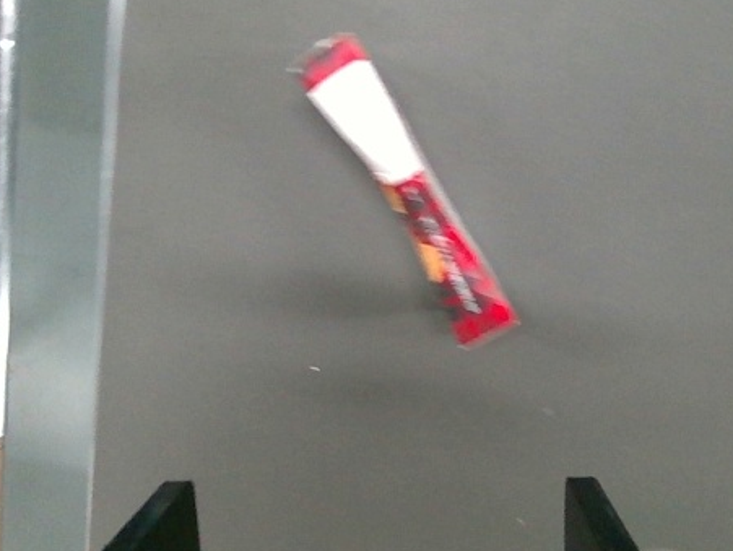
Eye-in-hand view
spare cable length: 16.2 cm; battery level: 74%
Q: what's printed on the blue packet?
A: the packet is red and white, and its print is too blurry to read
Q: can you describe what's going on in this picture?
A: a long, thin packet lies at an angle on a plain grey surface, looking a bit blurry. two dark gripper tips poke in from the bottom edge, and there's a pale, shiny strip along the left side. a few tiny light specks are scattered on the surface.
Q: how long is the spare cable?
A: 16.2 cm
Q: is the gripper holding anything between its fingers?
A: no, nothing's in its grip
Q: What's the as-the-crow-flies distance from the point at (410, 210) to the spot at pixel (117, 116) in metres?
A: 0.265 m
